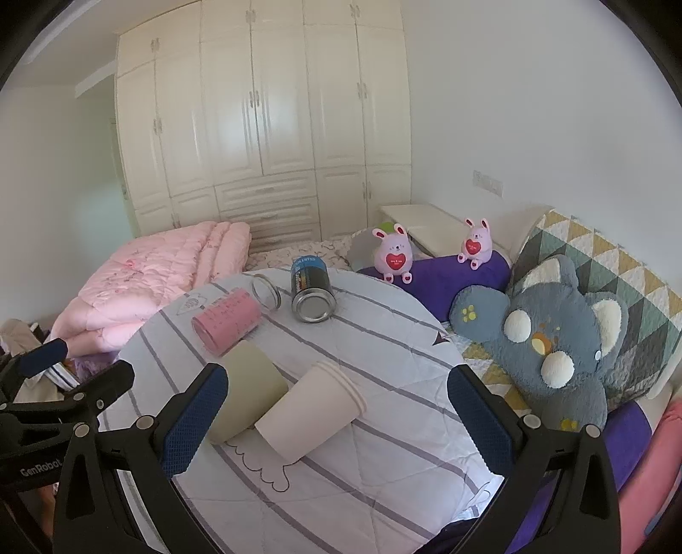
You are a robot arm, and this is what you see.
Q: Is it the white paper cup at [325, 401] or the pink tumbler that's closer to the camera? Tell me briefly.
A: Going with the white paper cup.
Q: At what distance from the camera does the dark can appear (inches)? Answer in a sentence.
A: It's about 15.2in away.
Q: How wide is the dark can, for grasping purposes (inches)? Tell me briefly.
A: roughly 2.4in
Q: Where along the depth axis is the grey plush toy, counting from the camera (inches)? Tell me briefly.
A: Close to 18.8in.
